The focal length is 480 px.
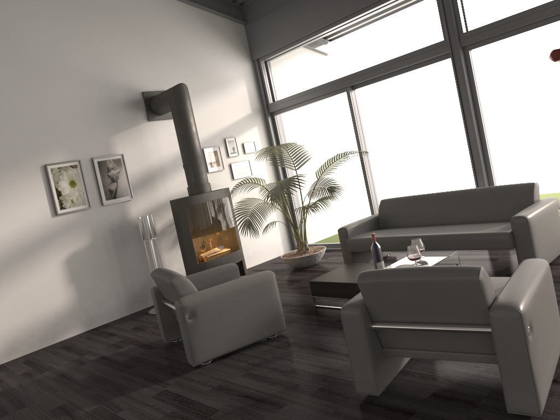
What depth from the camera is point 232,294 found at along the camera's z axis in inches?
149

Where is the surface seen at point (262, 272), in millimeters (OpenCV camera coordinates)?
(-142, 668, 3981)

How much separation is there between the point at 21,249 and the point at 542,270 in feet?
15.9

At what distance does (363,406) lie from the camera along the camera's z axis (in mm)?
2623

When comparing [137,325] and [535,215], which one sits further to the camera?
[137,325]

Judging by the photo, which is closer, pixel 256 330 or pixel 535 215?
pixel 256 330

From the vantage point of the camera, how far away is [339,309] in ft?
14.3

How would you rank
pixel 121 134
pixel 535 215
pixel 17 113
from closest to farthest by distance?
pixel 535 215 → pixel 17 113 → pixel 121 134

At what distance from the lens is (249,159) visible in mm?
7357

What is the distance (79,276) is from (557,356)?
4.75 m

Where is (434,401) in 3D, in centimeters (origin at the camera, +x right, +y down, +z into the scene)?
(80, 109, 252)

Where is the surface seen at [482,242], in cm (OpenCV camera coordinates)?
(179, 45, 428)

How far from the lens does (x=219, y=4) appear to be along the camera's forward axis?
7267mm

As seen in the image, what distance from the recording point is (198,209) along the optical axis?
19.1ft

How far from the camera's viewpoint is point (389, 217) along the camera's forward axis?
5743mm

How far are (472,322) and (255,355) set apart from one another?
6.06 feet

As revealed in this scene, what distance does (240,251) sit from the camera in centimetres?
625

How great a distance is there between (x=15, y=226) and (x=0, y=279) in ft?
1.81

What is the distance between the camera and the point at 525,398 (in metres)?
2.17

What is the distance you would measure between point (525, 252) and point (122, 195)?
4.42 meters

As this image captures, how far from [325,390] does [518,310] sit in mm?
1269

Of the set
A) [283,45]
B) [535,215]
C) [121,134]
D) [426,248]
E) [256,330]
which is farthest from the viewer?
[283,45]

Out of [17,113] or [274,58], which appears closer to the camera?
[17,113]
